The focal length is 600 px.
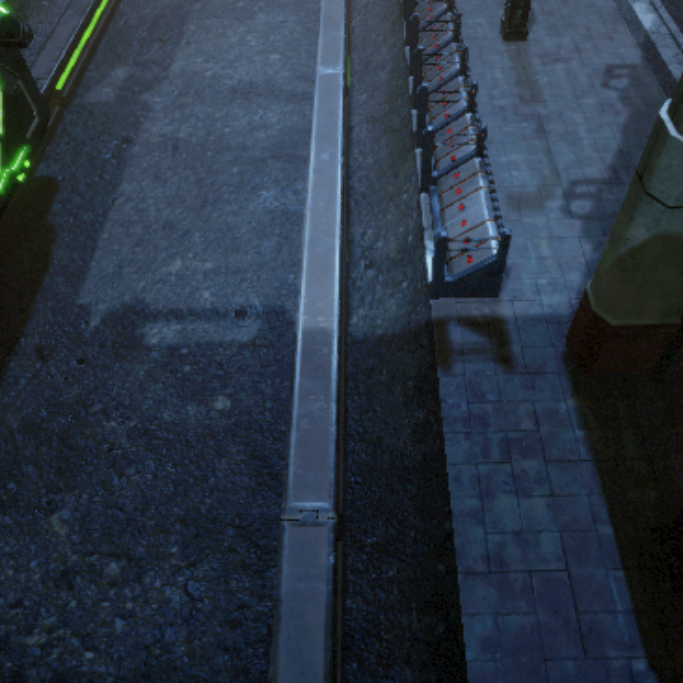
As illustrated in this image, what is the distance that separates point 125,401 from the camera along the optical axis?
9.38 m

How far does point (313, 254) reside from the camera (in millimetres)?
9891

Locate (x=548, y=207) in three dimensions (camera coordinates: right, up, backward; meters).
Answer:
(3.44, 2.24, -9.66)

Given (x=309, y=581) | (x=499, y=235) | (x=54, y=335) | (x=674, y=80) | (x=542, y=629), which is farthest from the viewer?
(x=674, y=80)

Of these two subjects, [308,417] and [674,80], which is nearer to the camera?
[308,417]

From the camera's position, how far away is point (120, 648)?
740cm

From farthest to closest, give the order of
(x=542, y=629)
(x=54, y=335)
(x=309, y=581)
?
(x=54, y=335)
(x=309, y=581)
(x=542, y=629)

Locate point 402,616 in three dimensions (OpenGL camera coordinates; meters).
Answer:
(0.73, -3.19, -7.04)

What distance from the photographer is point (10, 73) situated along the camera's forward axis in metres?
10.7

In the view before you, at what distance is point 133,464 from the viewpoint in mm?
8757

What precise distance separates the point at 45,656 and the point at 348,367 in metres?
5.30

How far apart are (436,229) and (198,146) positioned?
6.42 metres

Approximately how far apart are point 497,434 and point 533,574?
5.45 ft

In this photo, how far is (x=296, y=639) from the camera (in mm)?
6625

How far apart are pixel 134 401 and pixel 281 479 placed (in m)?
2.71

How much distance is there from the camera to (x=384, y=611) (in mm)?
7192

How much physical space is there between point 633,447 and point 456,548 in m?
2.54

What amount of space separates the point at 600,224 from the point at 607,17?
22.7 feet

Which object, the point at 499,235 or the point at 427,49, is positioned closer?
the point at 499,235

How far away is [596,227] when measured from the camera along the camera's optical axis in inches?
367

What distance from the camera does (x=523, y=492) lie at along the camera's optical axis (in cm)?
698

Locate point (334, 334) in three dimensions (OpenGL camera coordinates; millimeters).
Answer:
(-96, 126, -8924)

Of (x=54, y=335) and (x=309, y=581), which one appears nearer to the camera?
(x=309, y=581)
